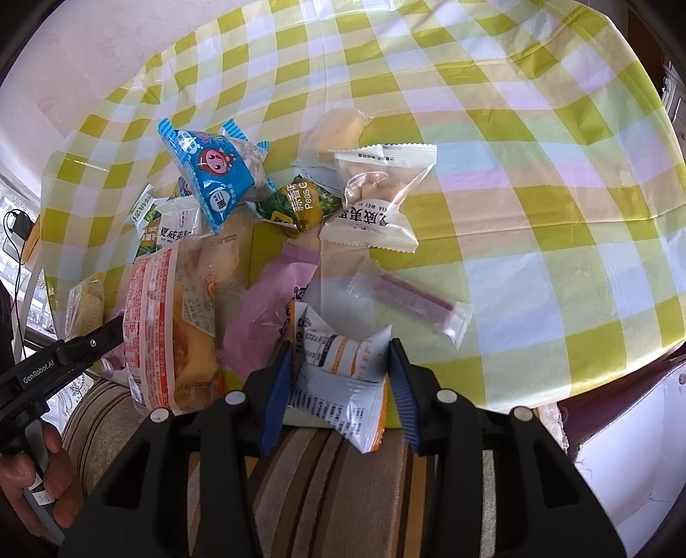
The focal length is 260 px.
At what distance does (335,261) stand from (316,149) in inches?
3.94

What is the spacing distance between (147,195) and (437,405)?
0.330 m

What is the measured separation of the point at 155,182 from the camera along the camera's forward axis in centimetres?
29.8

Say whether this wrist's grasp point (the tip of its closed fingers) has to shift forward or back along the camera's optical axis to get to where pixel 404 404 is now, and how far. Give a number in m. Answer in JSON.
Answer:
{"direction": "back", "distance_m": 0.044}

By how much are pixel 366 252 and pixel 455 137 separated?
13.7cm

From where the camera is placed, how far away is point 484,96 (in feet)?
0.660

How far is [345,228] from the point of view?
0.160 meters

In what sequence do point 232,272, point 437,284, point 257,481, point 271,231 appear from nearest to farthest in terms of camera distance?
1. point 257,481
2. point 437,284
3. point 232,272
4. point 271,231

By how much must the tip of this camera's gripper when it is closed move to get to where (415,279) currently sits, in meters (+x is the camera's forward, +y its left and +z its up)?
(0.019, -0.041, 0.038)

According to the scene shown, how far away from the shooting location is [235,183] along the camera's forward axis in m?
0.138

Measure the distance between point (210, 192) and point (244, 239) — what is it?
0.055 m

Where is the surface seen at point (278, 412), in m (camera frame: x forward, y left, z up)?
(0.083, 0.022, -0.045)

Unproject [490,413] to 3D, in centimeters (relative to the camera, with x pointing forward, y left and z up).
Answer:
(7.0, -4.9, -4.3)

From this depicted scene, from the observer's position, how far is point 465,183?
166 mm

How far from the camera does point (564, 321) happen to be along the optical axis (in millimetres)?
113

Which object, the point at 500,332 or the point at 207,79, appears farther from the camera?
the point at 207,79

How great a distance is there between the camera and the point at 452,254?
0.487 ft

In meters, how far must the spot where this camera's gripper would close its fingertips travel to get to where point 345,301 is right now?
0.036

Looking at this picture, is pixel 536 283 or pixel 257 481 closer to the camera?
pixel 257 481

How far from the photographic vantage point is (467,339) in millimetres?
128

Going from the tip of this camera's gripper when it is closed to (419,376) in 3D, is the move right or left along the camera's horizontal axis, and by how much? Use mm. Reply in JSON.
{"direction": "right", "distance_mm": 27}

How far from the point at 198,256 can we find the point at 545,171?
0.929 feet

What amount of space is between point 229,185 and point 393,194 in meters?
0.093

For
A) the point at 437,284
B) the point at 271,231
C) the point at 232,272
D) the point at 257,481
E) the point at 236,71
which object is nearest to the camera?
the point at 257,481

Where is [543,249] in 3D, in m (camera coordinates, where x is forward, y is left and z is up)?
(0.133, -0.130, 0.022)

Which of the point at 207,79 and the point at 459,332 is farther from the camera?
the point at 207,79

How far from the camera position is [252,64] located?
33.2 centimetres
